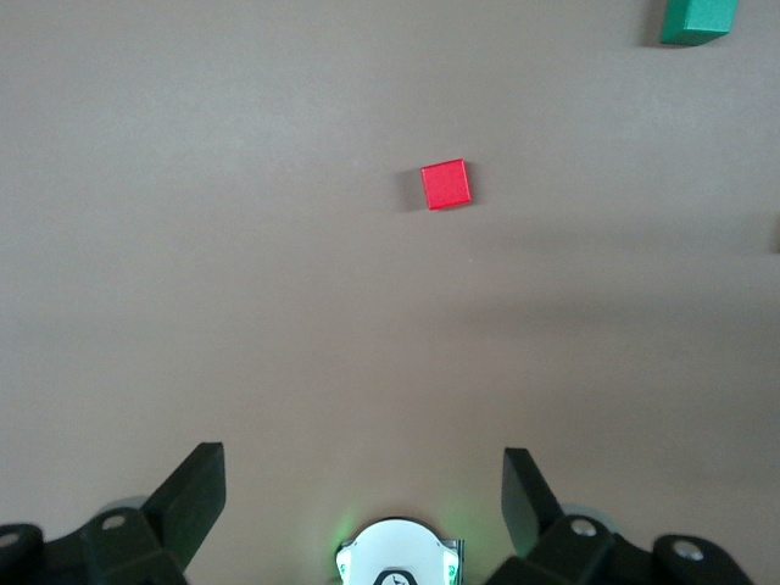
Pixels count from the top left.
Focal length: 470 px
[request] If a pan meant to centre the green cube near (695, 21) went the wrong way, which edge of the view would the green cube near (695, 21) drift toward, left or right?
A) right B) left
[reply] A) right
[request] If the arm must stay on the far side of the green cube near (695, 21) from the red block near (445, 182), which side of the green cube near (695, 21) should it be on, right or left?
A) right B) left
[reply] A) right
